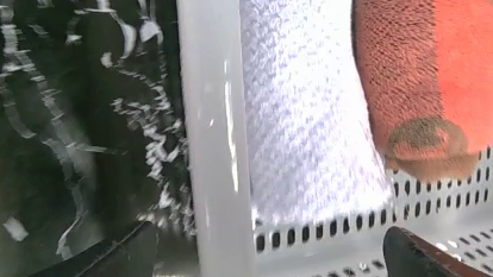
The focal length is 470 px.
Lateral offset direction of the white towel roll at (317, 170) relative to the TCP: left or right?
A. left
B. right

B.

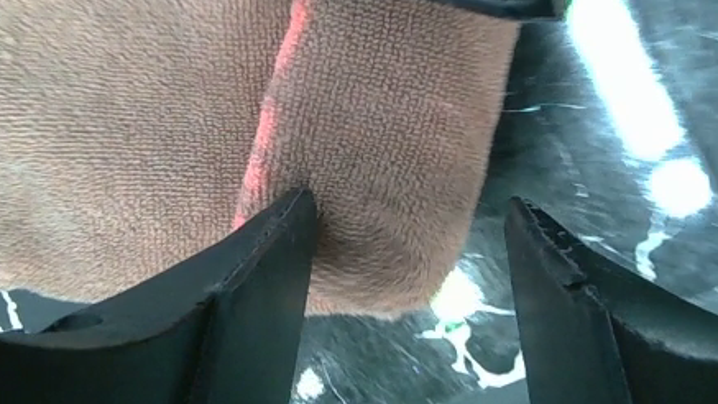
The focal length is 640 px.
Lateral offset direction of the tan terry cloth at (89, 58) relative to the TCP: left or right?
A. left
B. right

A.

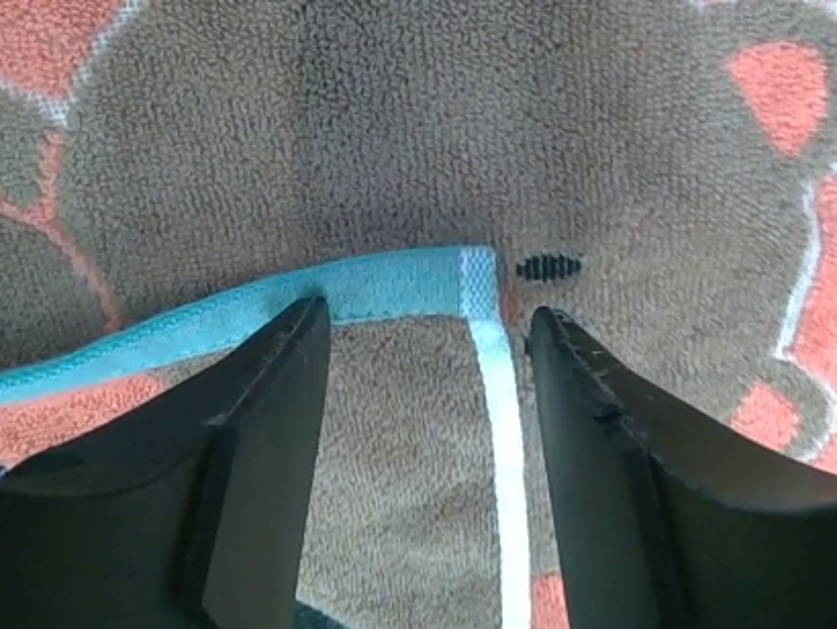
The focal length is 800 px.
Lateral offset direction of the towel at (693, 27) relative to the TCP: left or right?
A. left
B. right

B.

